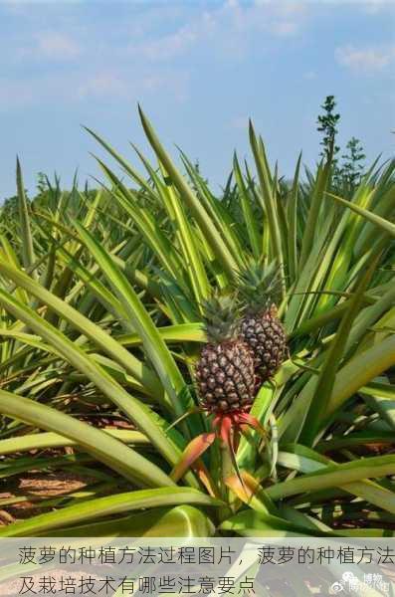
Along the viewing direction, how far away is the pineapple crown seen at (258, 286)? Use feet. 6.7
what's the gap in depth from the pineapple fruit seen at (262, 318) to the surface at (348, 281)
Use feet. 1.0
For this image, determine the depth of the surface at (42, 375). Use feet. 8.3
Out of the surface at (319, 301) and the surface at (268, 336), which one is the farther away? surface at (319, 301)
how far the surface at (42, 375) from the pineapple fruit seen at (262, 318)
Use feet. 2.4
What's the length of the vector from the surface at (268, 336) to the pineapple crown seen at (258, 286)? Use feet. 0.3
